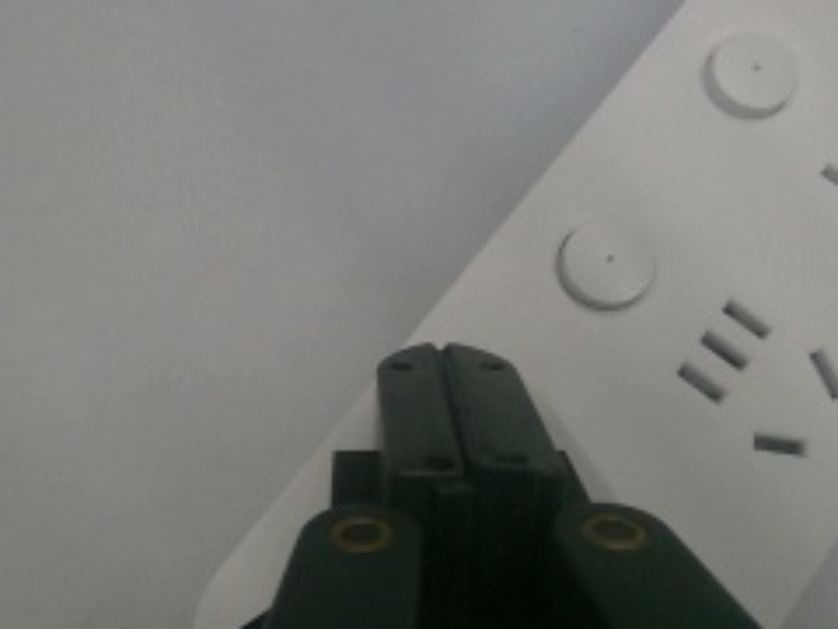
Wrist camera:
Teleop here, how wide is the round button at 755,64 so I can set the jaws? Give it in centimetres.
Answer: 1.5
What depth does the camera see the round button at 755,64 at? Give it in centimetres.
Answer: 12.5
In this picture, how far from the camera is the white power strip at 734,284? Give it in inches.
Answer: 4.6
